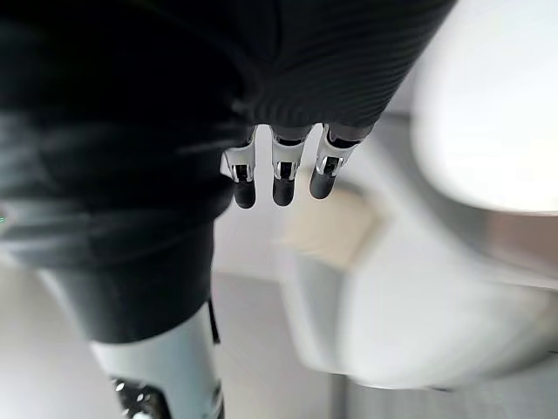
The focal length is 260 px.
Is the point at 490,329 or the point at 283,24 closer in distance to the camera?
the point at 283,24

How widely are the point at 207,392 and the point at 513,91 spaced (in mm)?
326

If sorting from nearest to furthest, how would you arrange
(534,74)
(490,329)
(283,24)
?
(283,24)
(534,74)
(490,329)

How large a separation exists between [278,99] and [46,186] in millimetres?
50

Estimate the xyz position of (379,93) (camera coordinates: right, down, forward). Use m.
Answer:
(0.028, -0.033, 0.067)

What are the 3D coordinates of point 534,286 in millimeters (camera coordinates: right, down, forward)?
(450, 112, 439)

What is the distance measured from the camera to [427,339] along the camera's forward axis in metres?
0.559

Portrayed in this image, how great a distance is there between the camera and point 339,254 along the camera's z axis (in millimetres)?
978

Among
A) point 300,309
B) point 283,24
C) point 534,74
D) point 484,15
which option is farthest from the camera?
point 300,309

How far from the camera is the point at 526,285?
1.438ft

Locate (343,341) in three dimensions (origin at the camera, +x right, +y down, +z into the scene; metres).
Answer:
(0.257, 0.428, 0.932)

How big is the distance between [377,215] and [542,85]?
66.1cm

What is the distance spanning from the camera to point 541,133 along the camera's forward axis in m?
0.199

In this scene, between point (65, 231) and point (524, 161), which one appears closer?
point (65, 231)

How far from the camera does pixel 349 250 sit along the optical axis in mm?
936

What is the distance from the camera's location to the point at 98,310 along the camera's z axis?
0.054 m

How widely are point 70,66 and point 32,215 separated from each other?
2.6 centimetres

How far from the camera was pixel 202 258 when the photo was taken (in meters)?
0.062

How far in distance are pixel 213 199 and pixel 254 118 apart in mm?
24

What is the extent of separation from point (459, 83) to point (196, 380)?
394 millimetres

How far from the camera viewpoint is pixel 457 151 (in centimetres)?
29.0

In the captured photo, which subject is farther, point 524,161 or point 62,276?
point 524,161

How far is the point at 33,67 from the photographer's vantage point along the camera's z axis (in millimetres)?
37
